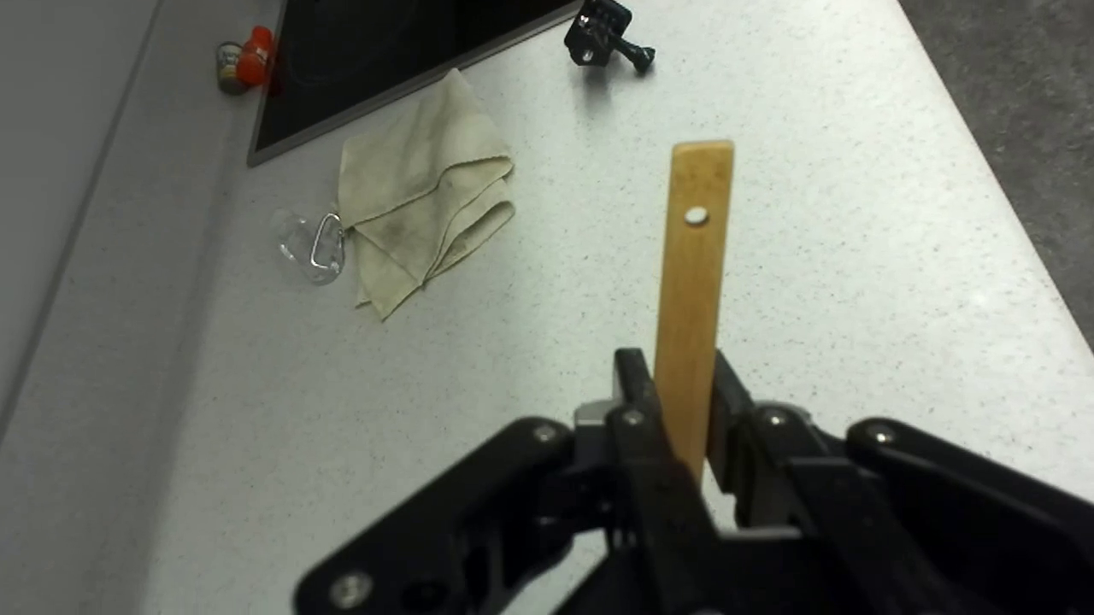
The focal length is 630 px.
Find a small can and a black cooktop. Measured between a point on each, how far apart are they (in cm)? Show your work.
Small can: pixel (229, 49), depth ≈ 71.2 cm
Black cooktop: pixel (366, 49), depth ≈ 63.0 cm
Gap across the image ≈ 18.2 cm
Depth gap = 71.2 - 63.0 = 8.2 cm
Distance = √(gap across the image² + depth gap²) = √(18.2² + 8.2²) = 20.0 cm
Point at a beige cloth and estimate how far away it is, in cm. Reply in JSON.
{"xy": [423, 193], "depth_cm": 48.0}
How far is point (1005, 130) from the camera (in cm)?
111.9
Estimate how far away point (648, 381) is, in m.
0.146
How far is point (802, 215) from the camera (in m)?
0.347
